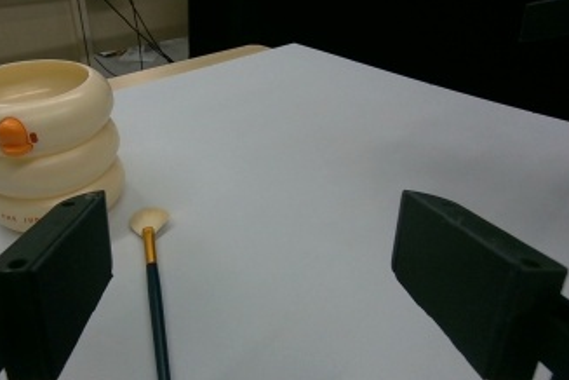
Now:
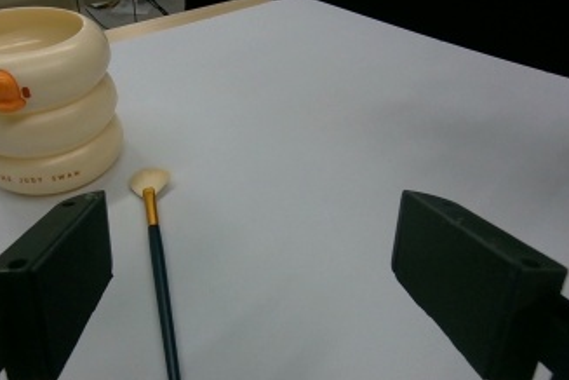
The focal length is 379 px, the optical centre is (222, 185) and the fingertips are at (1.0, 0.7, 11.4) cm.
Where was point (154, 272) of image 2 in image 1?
[151, 311]
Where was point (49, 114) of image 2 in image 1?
[55, 157]
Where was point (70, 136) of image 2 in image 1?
[74, 178]
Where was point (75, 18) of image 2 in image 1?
[82, 69]
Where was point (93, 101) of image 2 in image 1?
[96, 145]
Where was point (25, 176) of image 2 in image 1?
[29, 216]
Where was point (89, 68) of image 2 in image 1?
[93, 114]
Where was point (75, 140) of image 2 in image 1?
[79, 181]
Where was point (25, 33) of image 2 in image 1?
[35, 84]
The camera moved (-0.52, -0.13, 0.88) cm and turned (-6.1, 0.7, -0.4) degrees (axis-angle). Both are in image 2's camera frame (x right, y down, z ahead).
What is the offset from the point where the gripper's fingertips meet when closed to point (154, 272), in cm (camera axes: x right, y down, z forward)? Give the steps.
Same point in image 1: (151, 311)
Lens distortion: small
Without the rotation = (151, 311) rotated by (6.1, -0.7, 0.4) degrees = (148, 267)
Parallax in x = 148 - 154 = -6 px, too small to triangulate
Depth ~ 21.8 cm
Right of the camera = (x - centre x) * depth / focal length = (154 - 222) * 21.8 / 379 = -3.9 cm
Down from the camera = (y - centre y) * depth / focal length = (272 - 185) * 21.8 / 379 = 5.0 cm
Offset = (right, down, depth) - fingertips = (-3.9, 5.0, 21.8) - (1.0, 0.7, 11.4) = (-4.9, 4.3, 10.4) cm
Would closing now pinch that exact spot? no
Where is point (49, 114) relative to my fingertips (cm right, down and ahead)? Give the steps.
Same point in image 1: (55, 157)
Lens distortion: small
Without the rotation = (55, 157) rotated by (6.1, -0.7, 0.4) degrees = (47, 114)
Parallax in x = 47 - 49 = -2 px, too small to triangulate
Depth ~ 22.2 cm
Right of the camera = (x - centre x) * depth / focal length = (49 - 222) * 22.2 / 379 = -10.1 cm
Down from the camera = (y - centre y) * depth / focal length = (114 - 185) * 22.2 / 379 = -4.2 cm
Offset = (right, down, depth) - fingertips = (-10.1, -4.2, 22.2) - (1.0, 0.7, 11.4) = (-11.1, -4.9, 10.8) cm
Would closing now pinch that exact spot? no
